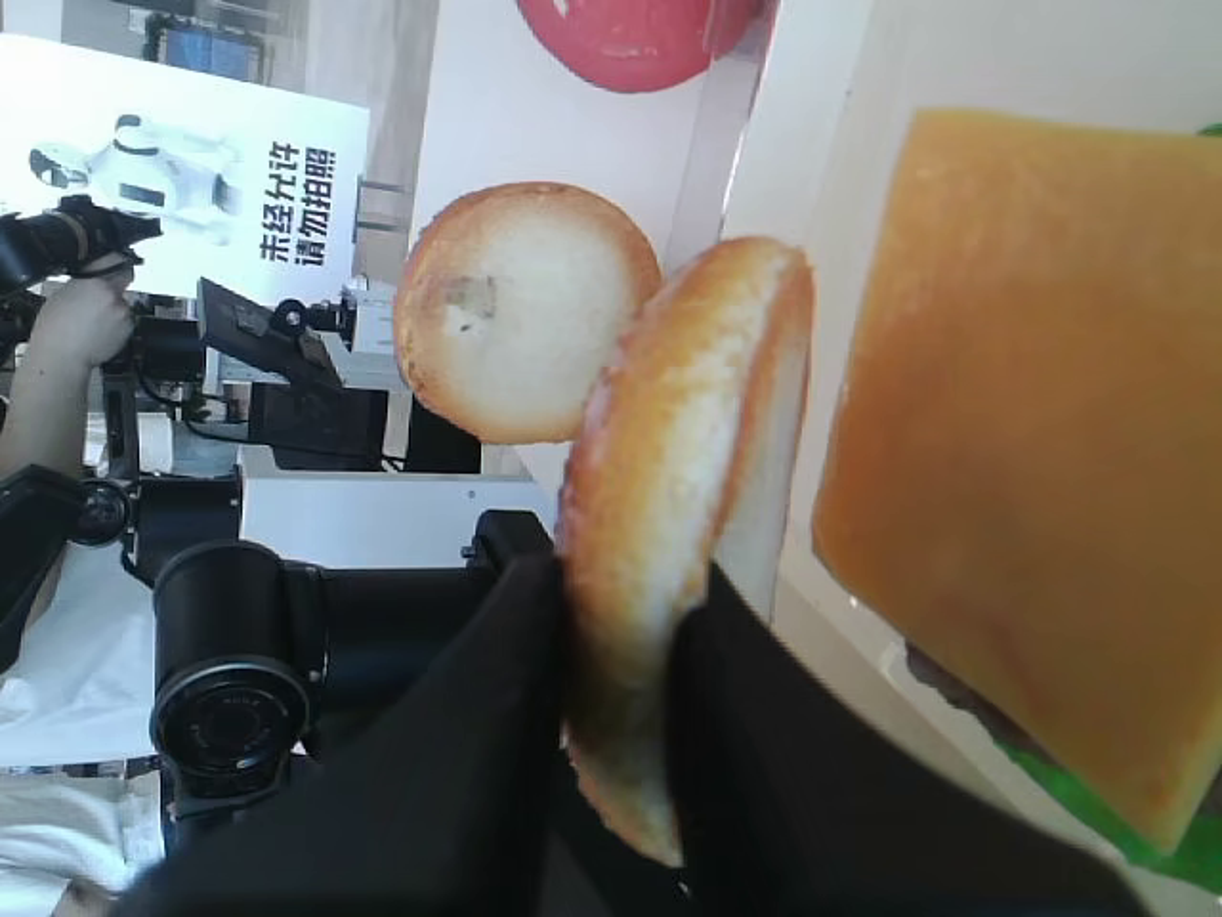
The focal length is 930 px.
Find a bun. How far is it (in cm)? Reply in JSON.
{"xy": [680, 463], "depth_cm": 10.5}
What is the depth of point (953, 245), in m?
0.15
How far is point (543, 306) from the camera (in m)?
0.31
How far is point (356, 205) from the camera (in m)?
2.63
